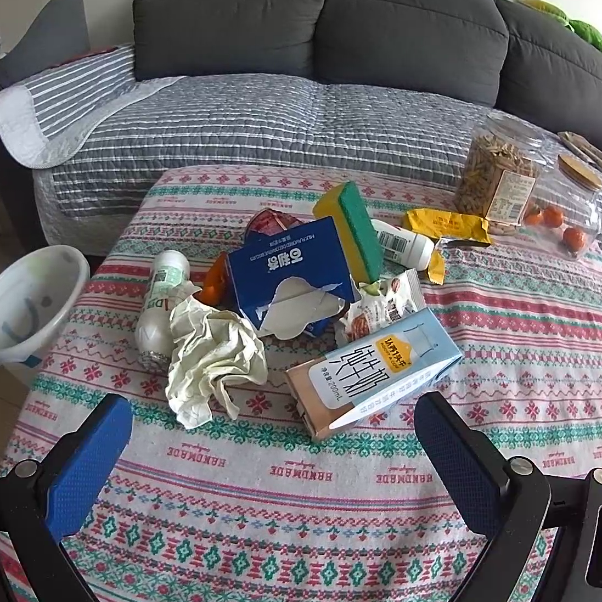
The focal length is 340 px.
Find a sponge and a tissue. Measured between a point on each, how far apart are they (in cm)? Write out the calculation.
Sponge: pixel (355, 232), depth ~ 26.7 cm
Tissue: pixel (213, 356), depth ~ 22.6 cm
Difference in the image plane ~ 14.1 cm
Depth difference = 26.7 - 22.6 = 4.1 cm
Total distance = sqrt(difference in the image plane**2 + depth difference**2) = sqrt(14.1**2 + 4.1**2) = 14.7 cm
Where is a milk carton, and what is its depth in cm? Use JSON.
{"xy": [374, 372], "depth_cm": 21.1}
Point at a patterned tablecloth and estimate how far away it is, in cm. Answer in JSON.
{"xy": [520, 406], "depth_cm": 21.3}
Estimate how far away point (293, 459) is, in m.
0.21
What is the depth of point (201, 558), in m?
0.16
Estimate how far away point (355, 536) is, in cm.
16.8
